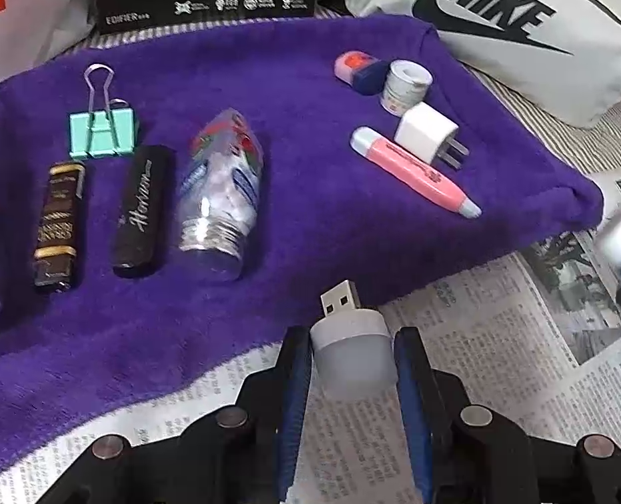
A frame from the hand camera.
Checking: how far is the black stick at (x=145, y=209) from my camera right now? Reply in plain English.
Looking through the camera, the black stick at (x=145, y=209) is about 19.1 cm away.

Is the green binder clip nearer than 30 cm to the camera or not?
Yep

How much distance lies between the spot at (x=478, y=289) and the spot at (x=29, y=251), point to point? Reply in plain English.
Between the spot at (x=478, y=289) and the spot at (x=29, y=251), the distance is 24.2 cm.

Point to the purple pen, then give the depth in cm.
This photo doesn't show any purple pen.

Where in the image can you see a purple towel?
(x=291, y=239)

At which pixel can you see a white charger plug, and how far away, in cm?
(x=428, y=129), 23.2 cm

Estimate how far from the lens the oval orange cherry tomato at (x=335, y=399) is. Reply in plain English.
I'd need a view that shows the oval orange cherry tomato, and this one doesn't.

